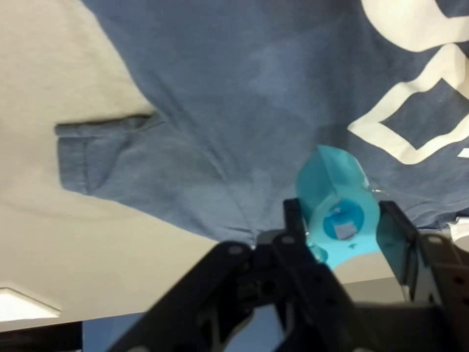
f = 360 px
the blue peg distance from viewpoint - 14.6 cm
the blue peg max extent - 5.2 cm
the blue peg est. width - 3.0 cm
